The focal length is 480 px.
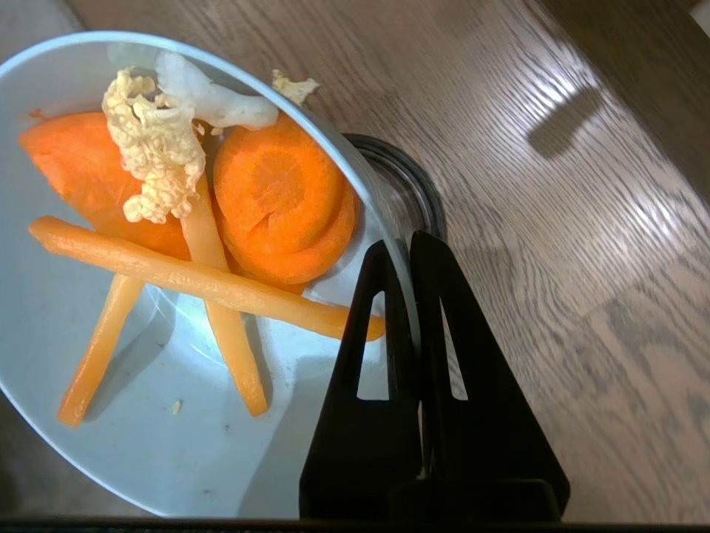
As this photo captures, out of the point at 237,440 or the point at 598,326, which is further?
the point at 598,326

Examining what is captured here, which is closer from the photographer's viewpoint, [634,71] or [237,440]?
[237,440]

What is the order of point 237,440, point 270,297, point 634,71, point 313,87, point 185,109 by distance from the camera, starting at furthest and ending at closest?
1. point 313,87
2. point 634,71
3. point 237,440
4. point 270,297
5. point 185,109

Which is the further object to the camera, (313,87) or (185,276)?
(313,87)

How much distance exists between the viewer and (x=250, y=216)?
114 mm

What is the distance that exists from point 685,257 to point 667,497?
260 millimetres

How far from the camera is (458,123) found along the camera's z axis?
0.502 m

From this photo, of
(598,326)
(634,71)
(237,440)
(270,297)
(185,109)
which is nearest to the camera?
(185,109)

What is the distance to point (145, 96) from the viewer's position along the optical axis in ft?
0.324

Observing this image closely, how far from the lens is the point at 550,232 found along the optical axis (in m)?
0.494

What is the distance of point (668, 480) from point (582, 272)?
0.797 ft

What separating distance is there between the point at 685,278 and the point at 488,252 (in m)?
0.194

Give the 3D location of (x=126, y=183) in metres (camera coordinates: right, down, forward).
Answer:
(-0.053, -0.019, 0.111)

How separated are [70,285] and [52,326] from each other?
0.012m

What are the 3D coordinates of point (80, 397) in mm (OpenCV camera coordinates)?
(-75, 36, 131)

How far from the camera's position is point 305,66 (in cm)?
55.8

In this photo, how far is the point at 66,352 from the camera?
0.454 ft

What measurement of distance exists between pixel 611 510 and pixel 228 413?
1.773 feet

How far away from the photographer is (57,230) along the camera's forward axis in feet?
0.366

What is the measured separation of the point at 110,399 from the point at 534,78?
1.555ft

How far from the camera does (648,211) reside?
461 mm

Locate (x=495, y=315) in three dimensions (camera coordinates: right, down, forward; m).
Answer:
(0.157, 0.055, 0.526)

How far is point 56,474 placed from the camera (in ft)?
2.606
